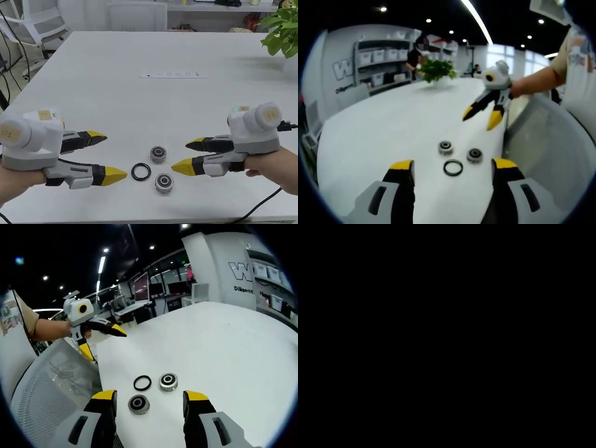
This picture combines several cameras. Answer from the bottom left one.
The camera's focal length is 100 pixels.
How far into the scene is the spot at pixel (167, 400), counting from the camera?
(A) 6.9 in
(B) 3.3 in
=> A
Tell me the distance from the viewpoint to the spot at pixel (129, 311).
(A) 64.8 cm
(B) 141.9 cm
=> A
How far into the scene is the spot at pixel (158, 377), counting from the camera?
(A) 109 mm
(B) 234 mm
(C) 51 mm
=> B
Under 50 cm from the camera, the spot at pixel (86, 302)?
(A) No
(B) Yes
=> B
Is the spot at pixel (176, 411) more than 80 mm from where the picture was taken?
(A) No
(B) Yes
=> B
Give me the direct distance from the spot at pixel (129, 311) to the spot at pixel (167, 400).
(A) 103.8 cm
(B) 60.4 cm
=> B
